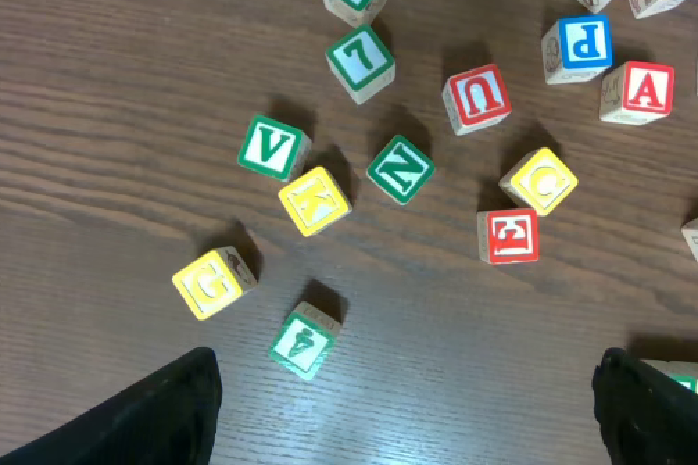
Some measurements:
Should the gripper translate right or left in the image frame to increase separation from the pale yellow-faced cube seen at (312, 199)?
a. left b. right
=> b. right
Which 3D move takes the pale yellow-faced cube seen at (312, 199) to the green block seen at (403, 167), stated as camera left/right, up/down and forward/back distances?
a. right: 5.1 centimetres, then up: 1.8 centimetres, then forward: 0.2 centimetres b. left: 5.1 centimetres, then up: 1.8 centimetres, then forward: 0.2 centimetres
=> a. right: 5.1 centimetres, then up: 1.8 centimetres, then forward: 0.2 centimetres
